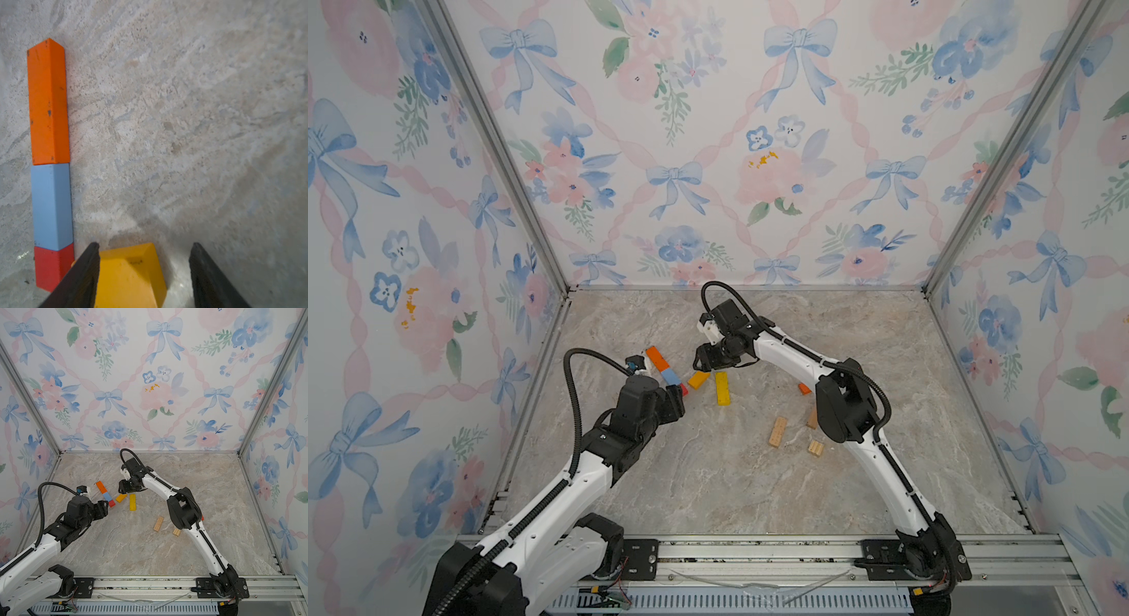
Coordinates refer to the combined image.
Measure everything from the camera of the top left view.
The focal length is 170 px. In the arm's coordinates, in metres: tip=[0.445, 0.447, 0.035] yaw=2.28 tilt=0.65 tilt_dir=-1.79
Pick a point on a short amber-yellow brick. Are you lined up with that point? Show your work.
Short amber-yellow brick: pixel (129, 277)
Going straight down, the gripper lands at: (152, 246)
Error right in the image: about -0.011 m
Error up in the image: about -0.014 m
Image right, in the arm's axes = (cos(yaw), sin(yaw)) = (cos(2.28), sin(2.28)) = (-0.651, 0.759)
Image up, in the arm's axes = (-sin(yaw), cos(yaw)) = (-0.759, -0.651)
Move = error right * image right + error up * image up = -0.011 * (-0.651, 0.759) + (-0.014) * (-0.759, -0.651) = (0.018, 0.001) m
New position = tip + move = (0.445, 0.447) + (0.018, 0.001) = (0.463, 0.448) m
Length of the move = sqrt(0.018^2 + 0.001^2) = 0.018 m
Lined up (within 0.02 m)? 0.018 < 0.02, so yes
